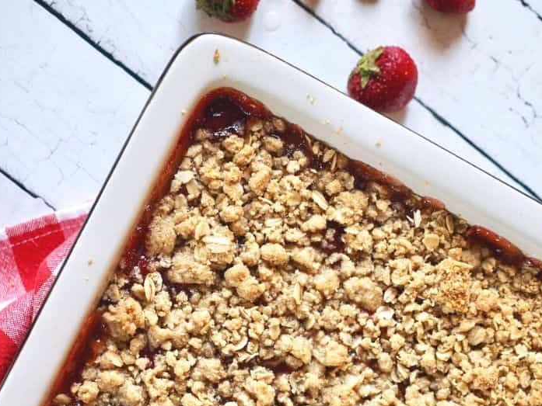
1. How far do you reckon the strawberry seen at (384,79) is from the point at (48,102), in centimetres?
15.9 centimeters
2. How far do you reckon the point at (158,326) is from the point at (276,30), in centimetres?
16.3 centimeters
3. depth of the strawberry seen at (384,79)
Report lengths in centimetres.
57.5 centimeters
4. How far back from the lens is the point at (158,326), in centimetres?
53.1 centimeters
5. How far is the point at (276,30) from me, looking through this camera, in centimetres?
59.8 centimeters
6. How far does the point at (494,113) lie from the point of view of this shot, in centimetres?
60.4 centimeters
